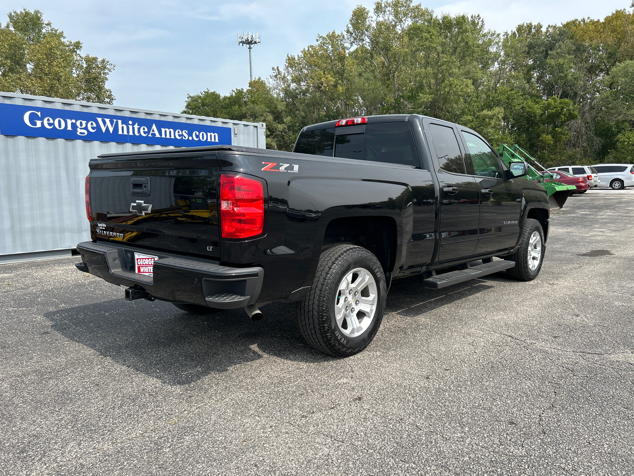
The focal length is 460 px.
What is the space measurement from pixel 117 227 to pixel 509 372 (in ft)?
10.5

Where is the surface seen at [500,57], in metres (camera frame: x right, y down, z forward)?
(19.30, -18.99, 48.61)

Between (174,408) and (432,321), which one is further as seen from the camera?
(432,321)

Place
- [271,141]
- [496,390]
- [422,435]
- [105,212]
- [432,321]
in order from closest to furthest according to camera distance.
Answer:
[422,435] → [496,390] → [105,212] → [432,321] → [271,141]

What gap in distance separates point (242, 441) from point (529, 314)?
3.52 meters

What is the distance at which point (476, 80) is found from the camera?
4347 cm

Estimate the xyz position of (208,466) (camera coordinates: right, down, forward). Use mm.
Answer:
(-542, 1138, 2310)

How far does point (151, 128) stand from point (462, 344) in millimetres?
8640

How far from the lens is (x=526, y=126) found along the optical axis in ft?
145

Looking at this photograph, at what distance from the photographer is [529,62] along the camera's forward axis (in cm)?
5307

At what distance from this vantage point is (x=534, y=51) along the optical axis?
51.8 m

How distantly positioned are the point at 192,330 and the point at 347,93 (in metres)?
42.2

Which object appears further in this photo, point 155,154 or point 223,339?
point 223,339

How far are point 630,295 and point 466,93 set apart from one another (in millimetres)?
33919

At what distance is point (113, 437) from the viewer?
8.45 ft

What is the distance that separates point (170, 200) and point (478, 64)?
160ft

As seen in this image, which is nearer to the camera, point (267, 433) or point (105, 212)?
point (267, 433)

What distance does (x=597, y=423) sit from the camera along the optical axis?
2.69m

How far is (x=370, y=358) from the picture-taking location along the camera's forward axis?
368cm

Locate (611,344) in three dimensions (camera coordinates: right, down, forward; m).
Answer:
(2.52, 0.92, 3.96)

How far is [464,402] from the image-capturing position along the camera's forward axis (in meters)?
2.94

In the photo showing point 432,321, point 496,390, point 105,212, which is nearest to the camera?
point 496,390

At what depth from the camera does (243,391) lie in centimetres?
313
